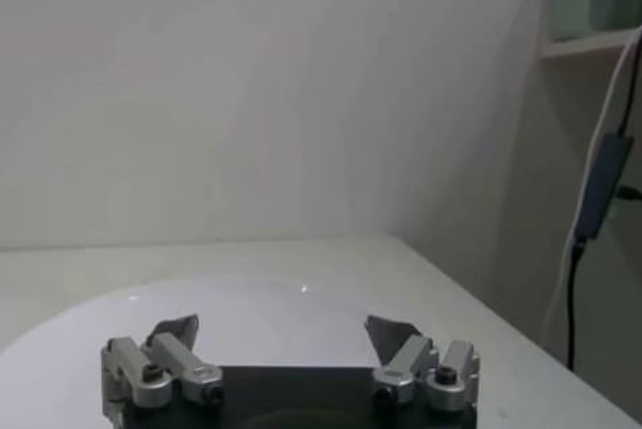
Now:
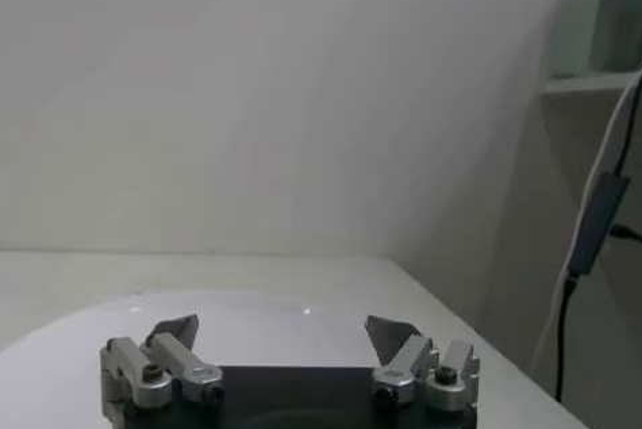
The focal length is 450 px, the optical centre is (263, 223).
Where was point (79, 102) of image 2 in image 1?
[75, 97]
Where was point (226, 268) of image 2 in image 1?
[231, 253]
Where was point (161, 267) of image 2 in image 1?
[167, 256]
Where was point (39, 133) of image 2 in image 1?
[38, 131]
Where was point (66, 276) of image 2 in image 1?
[75, 270]
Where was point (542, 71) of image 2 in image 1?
[541, 34]
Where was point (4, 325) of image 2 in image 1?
[16, 320]
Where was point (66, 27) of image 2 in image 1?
[57, 23]
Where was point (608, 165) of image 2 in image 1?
[612, 126]
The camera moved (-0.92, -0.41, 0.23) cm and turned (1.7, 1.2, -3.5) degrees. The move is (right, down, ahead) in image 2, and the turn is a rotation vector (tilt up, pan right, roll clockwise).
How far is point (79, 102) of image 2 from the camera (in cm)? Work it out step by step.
Match in image 1: (75, 97)
Lens distortion: small
With the camera's turn undone = (75, 97) rotated by (-1.7, -1.2, 3.5) degrees = (73, 99)
Shift in x = 73 - 79 = -6 px, too small to triangulate
Depth by eye ≈ 62.0 cm
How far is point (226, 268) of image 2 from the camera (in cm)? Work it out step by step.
Match in image 1: (231, 253)
Lens distortion: small
With the camera's turn undone = (231, 253) rotated by (-1.7, -1.2, 3.5) degrees = (219, 264)
Shift in x = 219 - 226 = -7 px, too small to triangulate
Depth by eye ≈ 63.6 cm
